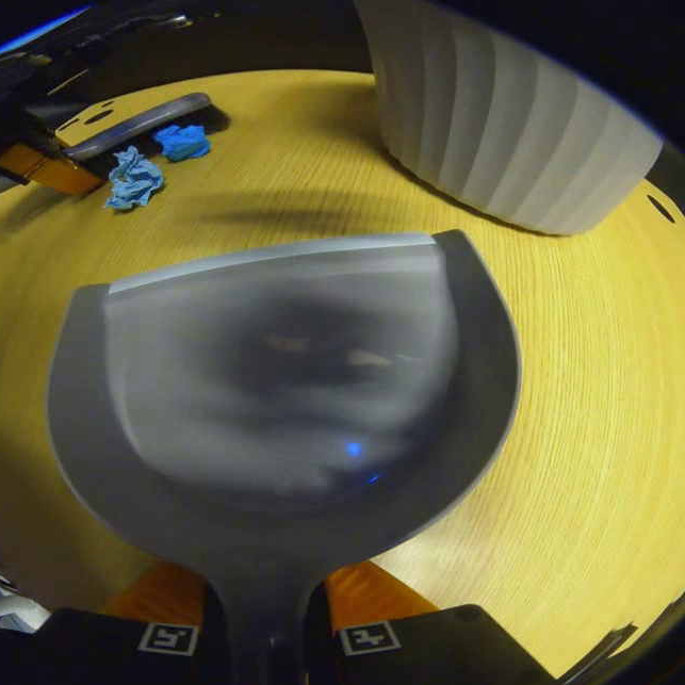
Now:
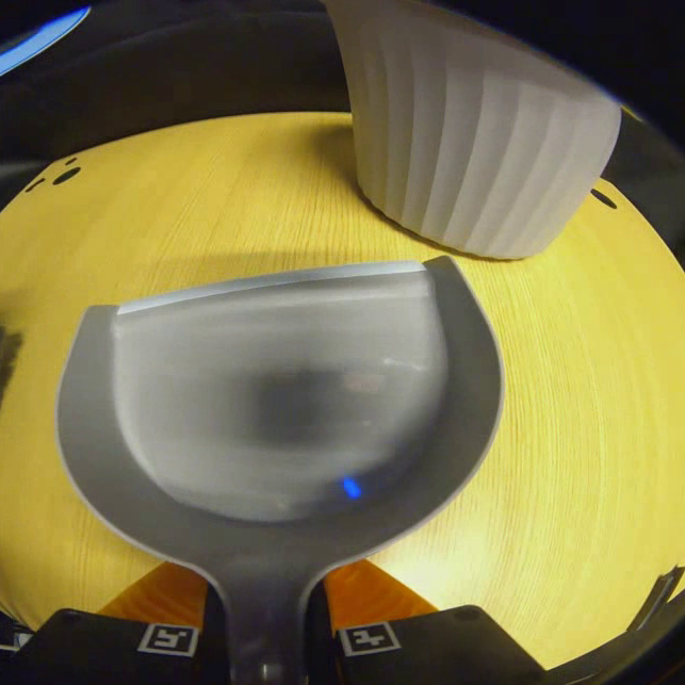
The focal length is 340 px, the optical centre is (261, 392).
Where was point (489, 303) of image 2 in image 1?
[508, 278]
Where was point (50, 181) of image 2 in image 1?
[83, 121]
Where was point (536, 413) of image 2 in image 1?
[533, 416]
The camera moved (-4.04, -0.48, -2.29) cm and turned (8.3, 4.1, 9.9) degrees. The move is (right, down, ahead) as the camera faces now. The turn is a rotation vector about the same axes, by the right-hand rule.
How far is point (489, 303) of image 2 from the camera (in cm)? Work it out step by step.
Match in image 1: (508, 278)
Lens distortion: too large to triangulate
Depth ≈ 17.1 cm
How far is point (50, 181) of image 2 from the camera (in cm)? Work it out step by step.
Match in image 1: (83, 121)
Lens distortion: too large to triangulate
Depth ≈ 37.3 cm
